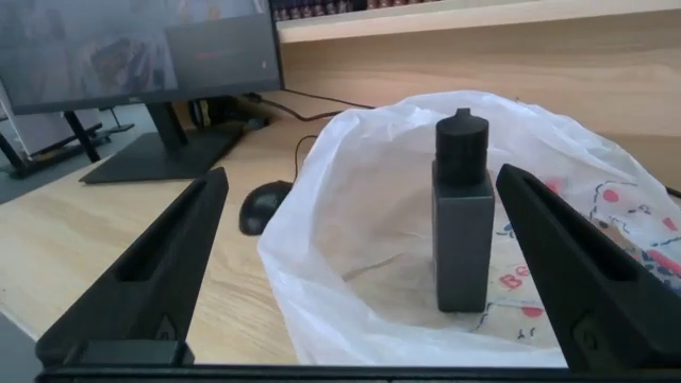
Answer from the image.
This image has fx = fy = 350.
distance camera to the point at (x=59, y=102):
55.9 cm
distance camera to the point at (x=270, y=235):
21.5 cm
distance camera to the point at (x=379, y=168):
33.0 cm
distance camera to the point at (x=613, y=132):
44.2 cm
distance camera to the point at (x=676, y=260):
22.8 cm
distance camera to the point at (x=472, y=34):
44.7 cm
